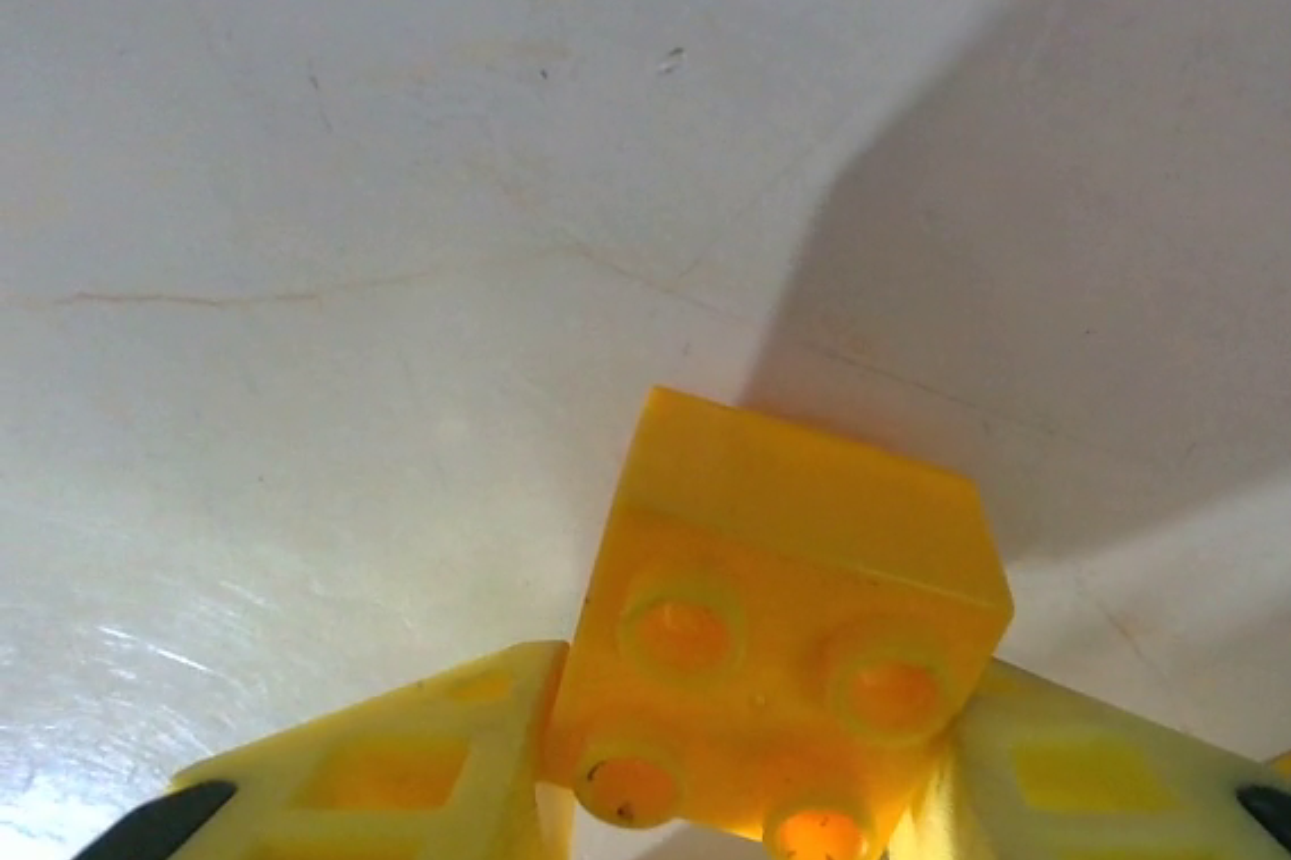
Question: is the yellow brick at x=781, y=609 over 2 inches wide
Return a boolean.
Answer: False

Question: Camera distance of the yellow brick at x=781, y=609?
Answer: The camera is 7.0 centimeters from the yellow brick at x=781, y=609.

